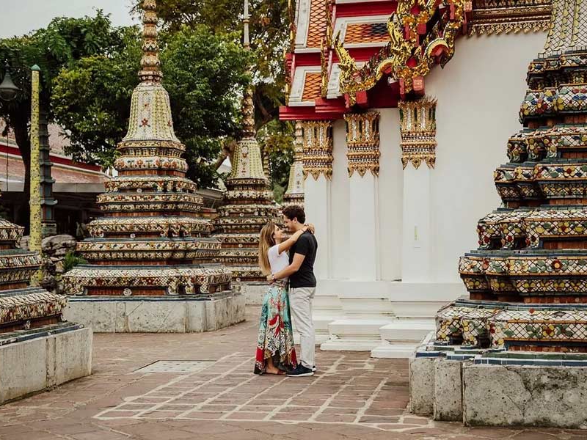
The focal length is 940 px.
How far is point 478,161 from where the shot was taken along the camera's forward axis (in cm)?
1140

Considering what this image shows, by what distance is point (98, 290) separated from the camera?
50.6 ft

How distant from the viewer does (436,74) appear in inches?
452

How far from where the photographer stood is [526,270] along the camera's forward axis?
711cm

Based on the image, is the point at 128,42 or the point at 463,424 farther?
the point at 128,42

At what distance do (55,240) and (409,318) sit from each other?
14.7 m

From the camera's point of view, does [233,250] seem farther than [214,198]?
No

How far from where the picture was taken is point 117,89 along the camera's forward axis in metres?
26.8

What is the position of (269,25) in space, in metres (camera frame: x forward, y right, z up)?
(33.88, -0.86, 7.04)

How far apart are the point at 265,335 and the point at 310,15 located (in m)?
7.20

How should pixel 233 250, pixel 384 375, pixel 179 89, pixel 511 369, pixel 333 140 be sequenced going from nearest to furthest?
1. pixel 511 369
2. pixel 384 375
3. pixel 333 140
4. pixel 233 250
5. pixel 179 89

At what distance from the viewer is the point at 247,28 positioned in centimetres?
2698

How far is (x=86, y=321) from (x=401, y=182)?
19.5 feet

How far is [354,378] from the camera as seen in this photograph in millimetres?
9708

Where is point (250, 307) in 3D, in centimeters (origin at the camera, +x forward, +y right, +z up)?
(2162, -99, -202)

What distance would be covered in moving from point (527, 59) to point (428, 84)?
121cm

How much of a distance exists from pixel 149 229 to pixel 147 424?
854 centimetres

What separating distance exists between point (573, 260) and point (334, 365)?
14.1 feet

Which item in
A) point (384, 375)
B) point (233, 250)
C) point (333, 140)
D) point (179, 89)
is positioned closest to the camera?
point (384, 375)

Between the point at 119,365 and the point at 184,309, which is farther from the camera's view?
the point at 184,309

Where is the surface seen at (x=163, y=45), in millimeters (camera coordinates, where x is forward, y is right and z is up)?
(30305, -4207, 5629)

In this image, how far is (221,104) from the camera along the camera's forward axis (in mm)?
27950

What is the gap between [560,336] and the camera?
6935 mm
